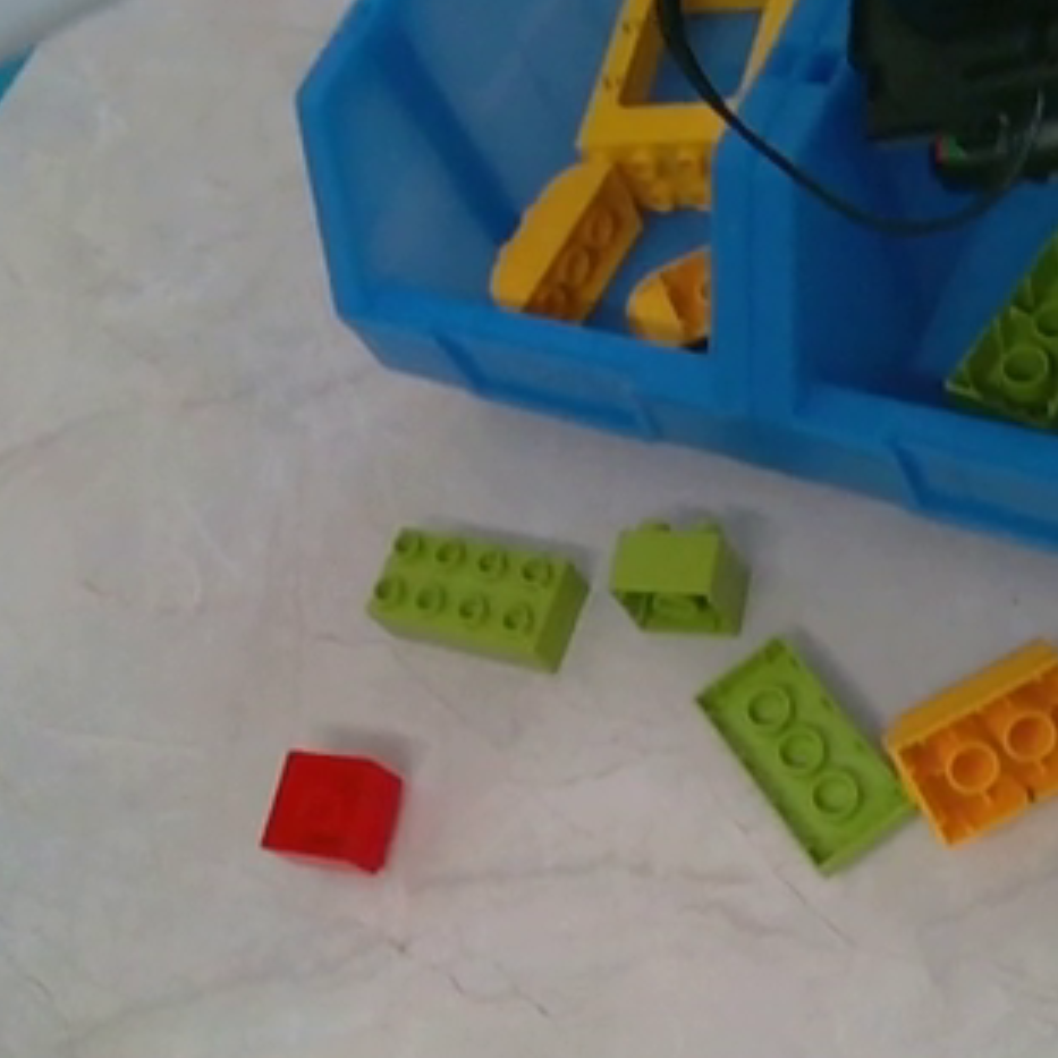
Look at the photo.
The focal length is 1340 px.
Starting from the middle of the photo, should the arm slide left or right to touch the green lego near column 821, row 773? Right
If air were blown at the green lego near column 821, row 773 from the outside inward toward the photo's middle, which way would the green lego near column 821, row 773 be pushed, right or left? Left
